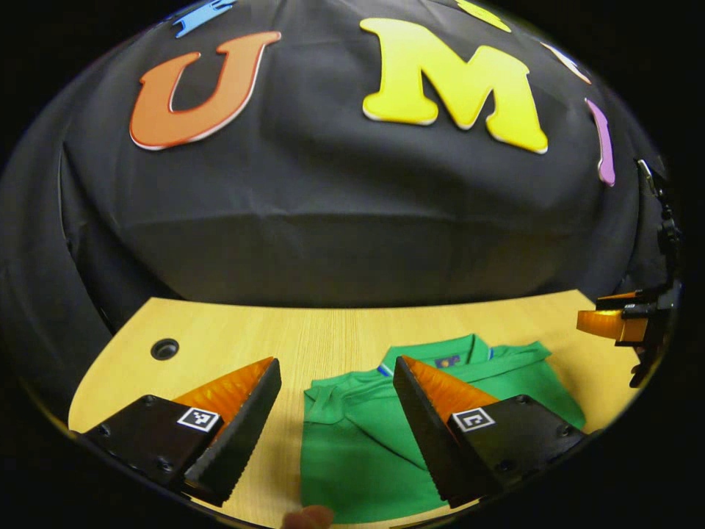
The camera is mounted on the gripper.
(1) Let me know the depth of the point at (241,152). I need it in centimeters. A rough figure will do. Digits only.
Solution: 27
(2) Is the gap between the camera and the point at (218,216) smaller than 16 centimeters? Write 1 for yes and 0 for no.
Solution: 0
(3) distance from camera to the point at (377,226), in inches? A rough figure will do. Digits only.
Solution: 13
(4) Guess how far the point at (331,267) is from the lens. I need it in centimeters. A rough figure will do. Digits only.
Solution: 36
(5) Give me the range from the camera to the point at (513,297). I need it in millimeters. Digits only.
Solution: 413
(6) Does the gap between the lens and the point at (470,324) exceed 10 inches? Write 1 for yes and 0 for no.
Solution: 1
